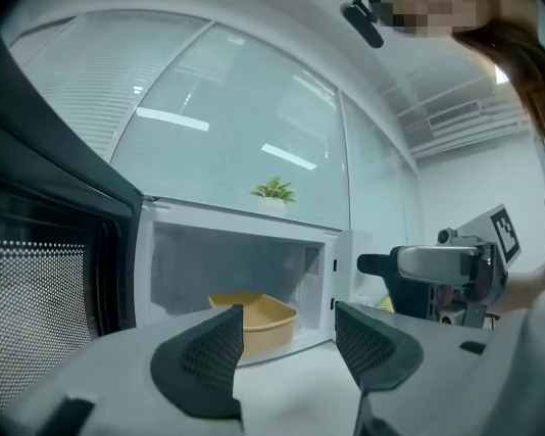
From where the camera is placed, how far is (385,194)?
1122 mm

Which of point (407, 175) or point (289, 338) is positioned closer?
point (289, 338)

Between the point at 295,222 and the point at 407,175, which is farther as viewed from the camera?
the point at 407,175

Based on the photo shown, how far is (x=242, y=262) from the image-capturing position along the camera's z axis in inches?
18.40

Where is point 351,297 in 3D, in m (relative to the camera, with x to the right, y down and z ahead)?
(0.150, 0.153, 0.251)

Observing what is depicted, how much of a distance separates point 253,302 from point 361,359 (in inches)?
11.05

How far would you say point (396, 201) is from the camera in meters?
1.25

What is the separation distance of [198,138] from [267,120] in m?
0.33

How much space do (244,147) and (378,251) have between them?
1.06 metres

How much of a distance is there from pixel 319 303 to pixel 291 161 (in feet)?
1.94

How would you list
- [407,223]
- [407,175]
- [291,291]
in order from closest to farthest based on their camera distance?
[291,291] < [407,223] < [407,175]

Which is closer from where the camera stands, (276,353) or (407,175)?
(276,353)

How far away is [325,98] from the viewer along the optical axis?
92.8 cm

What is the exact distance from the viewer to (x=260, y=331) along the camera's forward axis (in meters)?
0.16

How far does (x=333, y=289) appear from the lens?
27.5 centimetres

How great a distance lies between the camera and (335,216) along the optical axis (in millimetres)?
759

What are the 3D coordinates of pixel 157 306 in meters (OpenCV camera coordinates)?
(-0.223, 0.164, 0.234)

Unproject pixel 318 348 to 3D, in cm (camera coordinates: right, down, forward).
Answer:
(8.9, 26.4, 24.2)

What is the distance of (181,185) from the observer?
45.9 cm

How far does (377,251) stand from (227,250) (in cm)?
100.0

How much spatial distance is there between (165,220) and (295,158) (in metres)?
0.64

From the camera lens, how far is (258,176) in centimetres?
59.5

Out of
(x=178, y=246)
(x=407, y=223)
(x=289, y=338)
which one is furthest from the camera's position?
(x=407, y=223)
